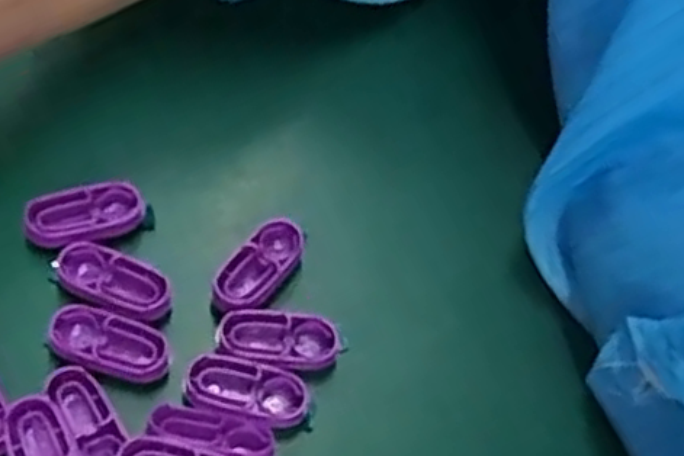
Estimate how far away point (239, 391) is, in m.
0.253
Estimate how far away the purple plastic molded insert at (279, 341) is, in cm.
25.9
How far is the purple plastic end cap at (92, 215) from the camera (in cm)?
27.4
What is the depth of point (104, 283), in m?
0.261
